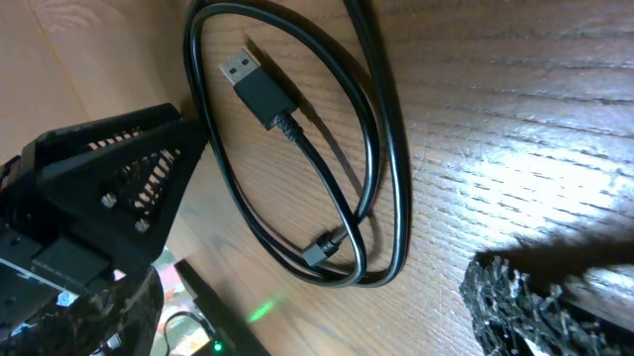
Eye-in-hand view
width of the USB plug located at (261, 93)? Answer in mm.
roughly 13 mm
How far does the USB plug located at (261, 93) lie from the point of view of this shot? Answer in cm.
Around 11.4 cm.
